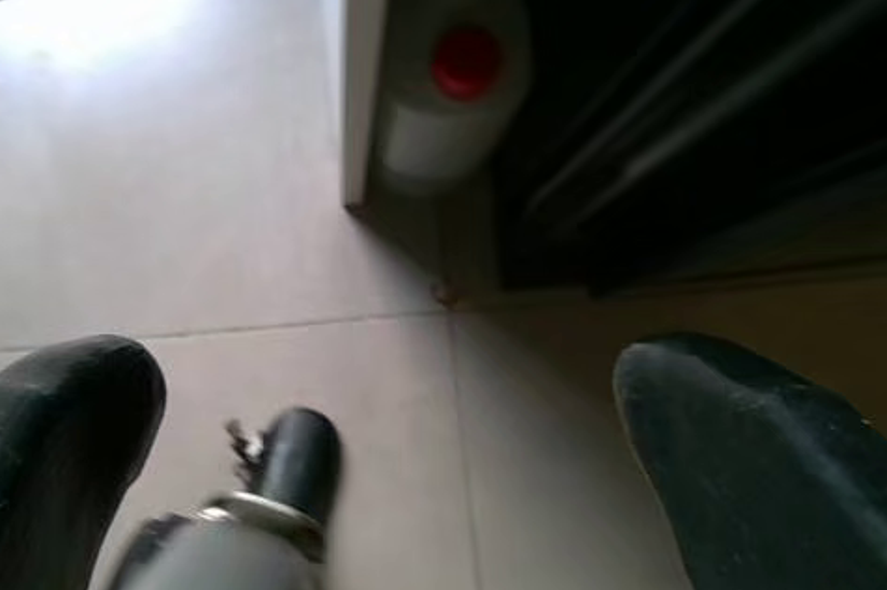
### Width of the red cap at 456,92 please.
1.8 inches

